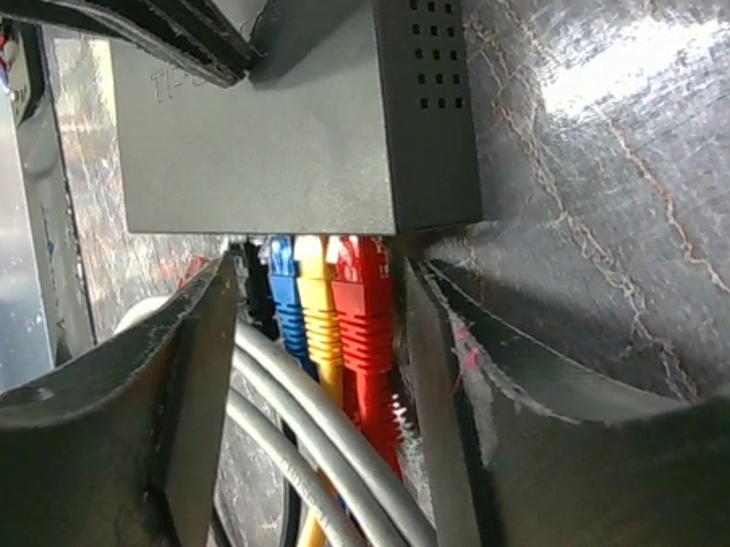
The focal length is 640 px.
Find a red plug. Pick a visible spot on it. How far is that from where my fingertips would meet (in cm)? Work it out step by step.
Where the fingertips would meet: at (322, 276), depth ≈ 14.9 cm
Red plug: at (363, 292), depth ≈ 14.4 cm
Ahead = object depth - fingertip depth = 14.4 - 14.9 = -0.5 cm
Right of the fingertips ≈ 0.9 cm
Down from the fingertips ≈ 0.3 cm
Total distance = √(ahead² + right² + down²) = √((-0.5)² + 0.9² + 0.3²) = 1.1 cm
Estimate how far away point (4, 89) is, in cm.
56.8
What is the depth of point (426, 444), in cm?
11.8
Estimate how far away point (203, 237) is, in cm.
25.3
